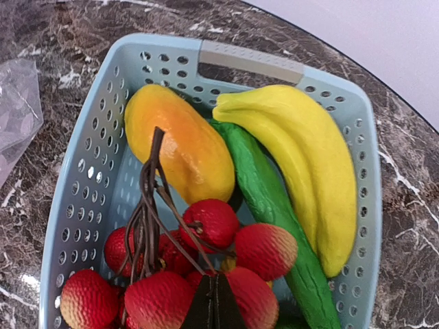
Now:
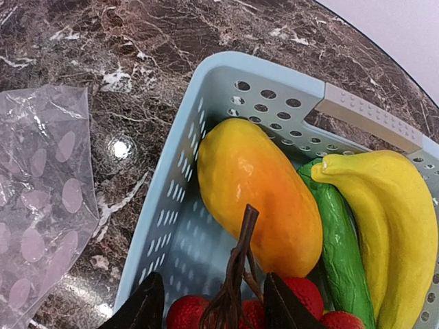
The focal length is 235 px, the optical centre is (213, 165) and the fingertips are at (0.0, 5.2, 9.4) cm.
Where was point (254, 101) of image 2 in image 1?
[157, 67]
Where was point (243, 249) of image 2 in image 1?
[152, 161]
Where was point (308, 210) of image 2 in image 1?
[209, 139]
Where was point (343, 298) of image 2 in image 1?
[264, 218]
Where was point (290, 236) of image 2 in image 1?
[193, 158]
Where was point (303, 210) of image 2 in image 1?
[203, 138]
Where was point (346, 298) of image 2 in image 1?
[267, 217]
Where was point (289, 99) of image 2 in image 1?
[179, 58]
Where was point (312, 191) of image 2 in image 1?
[221, 133]
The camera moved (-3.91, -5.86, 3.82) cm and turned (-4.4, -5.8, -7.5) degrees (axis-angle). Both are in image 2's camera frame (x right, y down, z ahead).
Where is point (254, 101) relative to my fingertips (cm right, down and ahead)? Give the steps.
Same point in image 1: (157, 67)
Lens distortion: too large to triangulate
Depth ≈ 13.1 cm
Right of the camera = (x - centre x) · depth / focal length = (254 - 213) · 13.1 / 235 = 2.3 cm
Down from the camera = (y - centre y) · depth / focal length = (101 - 165) · 13.1 / 235 = -3.6 cm
Offset = (right, down, depth) - fingertips = (2.3, -3.6, 13.1) - (0.0, 5.2, 9.4) = (2.3, -8.8, 3.7) cm
Between the fingers? no
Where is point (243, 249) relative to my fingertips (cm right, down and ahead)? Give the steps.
Same point in image 1: (152, 161)
Lens distortion: small
Corrected for the turn = (152, 161) rotated by (4.4, 5.8, 7.5) degrees = (179, 137)
Parallax in y = 137 - 249 = -112 px
Pixels from centre = 137 - 165 = -28 px
Depth = (focal length · move down - pixels from centre · move ahead) / parallax = (235 · (-5.86) - (-28) · 3.82) / (-112) = (-1377.1 - (-106.96)) / (-112) = -1270.14 / (-112) = 11.3 cm
Right of the camera ≈ 1.5 cm
Down from the camera ≈ 4.2 cm
Offset = (right, down, depth) - fingertips = (1.5, 4.2, 11.3) - (0.0, 5.2, 9.4) = (1.5, -1.0, 1.9) cm
Between the fingers? no
